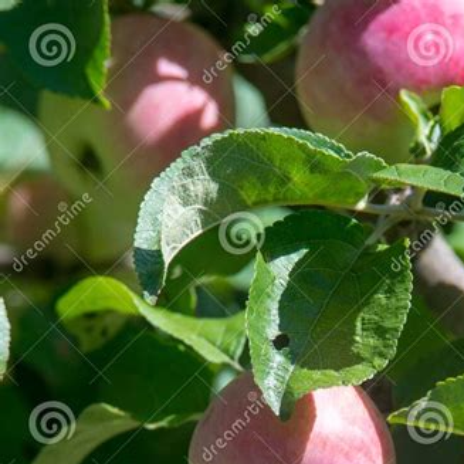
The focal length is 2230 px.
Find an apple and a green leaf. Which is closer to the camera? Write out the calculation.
Apple: at (135, 122), depth: about 72.8 cm
Green leaf: at (243, 189), depth: about 64.1 cm
Depths: 64.1 < 72.8
Closer: green leaf
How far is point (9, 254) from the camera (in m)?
0.78
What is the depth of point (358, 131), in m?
0.70
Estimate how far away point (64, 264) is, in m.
0.78
